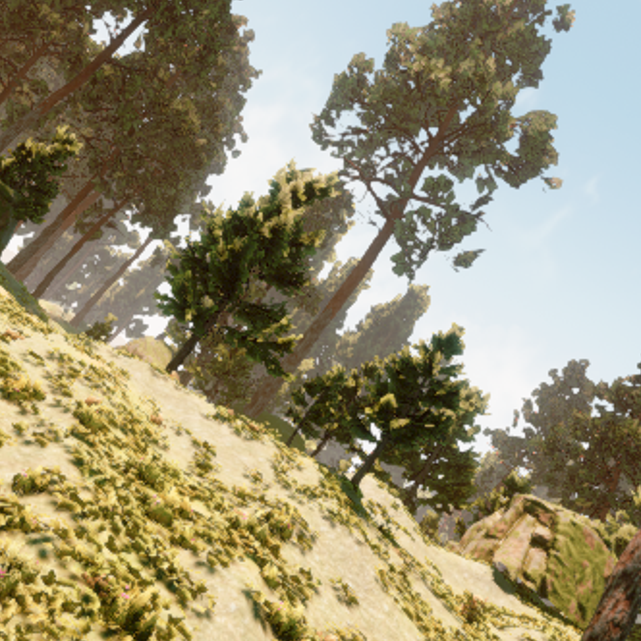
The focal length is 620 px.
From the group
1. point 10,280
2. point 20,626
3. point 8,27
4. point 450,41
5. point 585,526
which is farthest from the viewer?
point 450,41

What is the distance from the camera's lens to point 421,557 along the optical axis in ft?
71.1

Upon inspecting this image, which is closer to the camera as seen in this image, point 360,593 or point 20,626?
point 20,626

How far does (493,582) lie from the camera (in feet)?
77.0

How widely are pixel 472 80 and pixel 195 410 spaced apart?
4683cm

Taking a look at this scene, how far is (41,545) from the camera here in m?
8.23

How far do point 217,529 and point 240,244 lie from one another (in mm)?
11556

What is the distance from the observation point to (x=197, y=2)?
118ft

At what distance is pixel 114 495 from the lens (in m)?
10.3

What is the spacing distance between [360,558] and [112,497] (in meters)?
6.61

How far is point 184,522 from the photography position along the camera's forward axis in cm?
1063

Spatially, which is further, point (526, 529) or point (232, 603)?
point (526, 529)

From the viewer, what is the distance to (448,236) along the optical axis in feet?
168

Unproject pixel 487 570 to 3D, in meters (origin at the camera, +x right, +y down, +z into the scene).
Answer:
(5.94, 9.07, 23.84)

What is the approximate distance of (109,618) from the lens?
7694mm

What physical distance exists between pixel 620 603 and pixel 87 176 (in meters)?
66.6

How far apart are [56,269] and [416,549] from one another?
121 feet

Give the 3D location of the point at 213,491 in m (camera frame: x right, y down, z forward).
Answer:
(-2.43, 3.73, 13.64)

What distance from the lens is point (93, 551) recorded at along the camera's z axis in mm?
8769

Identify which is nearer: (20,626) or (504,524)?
(20,626)

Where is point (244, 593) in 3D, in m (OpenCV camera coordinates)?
(-1.26, 4.30, 9.93)

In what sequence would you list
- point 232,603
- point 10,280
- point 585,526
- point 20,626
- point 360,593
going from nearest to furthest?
point 20,626, point 232,603, point 360,593, point 585,526, point 10,280

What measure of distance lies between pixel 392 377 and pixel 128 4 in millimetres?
27898
